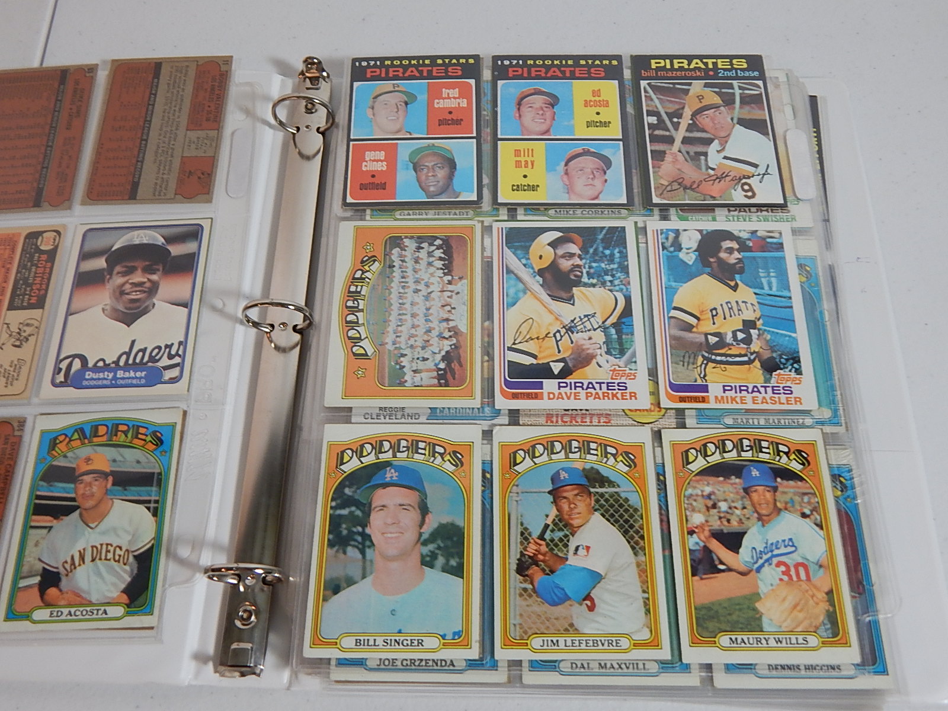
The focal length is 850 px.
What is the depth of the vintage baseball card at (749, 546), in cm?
32.3
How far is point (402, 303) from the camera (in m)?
0.365
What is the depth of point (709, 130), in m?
0.403
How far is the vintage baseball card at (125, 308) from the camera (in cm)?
38.2
